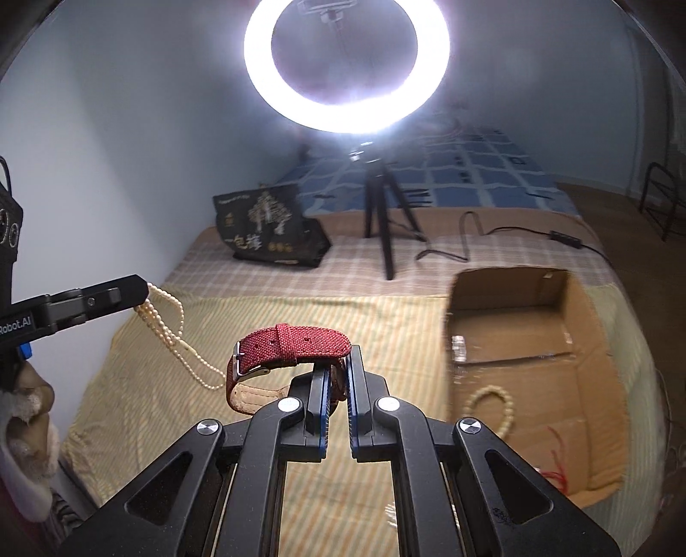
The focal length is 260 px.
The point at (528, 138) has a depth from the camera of 106 cm.
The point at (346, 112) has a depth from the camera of 29 cm.
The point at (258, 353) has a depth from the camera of 10 cm.
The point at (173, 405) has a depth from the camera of 30 cm.
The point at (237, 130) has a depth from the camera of 76 cm.
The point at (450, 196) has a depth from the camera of 58 cm.
